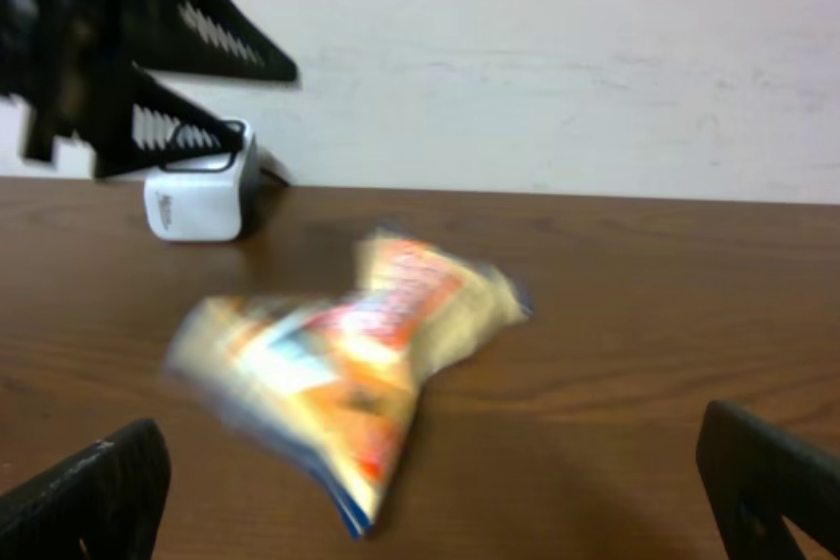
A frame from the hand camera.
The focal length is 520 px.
**Does the end effector need a leftward or rightward shift to align with the snack bag @ (310, 368)?
(A) left
(B) right**
(A)

**Is the snack bag @ (310, 368) beyond where the jaws end up after a 30 centimeters advance along their pointing direction?
(A) Yes
(B) No**
(B)

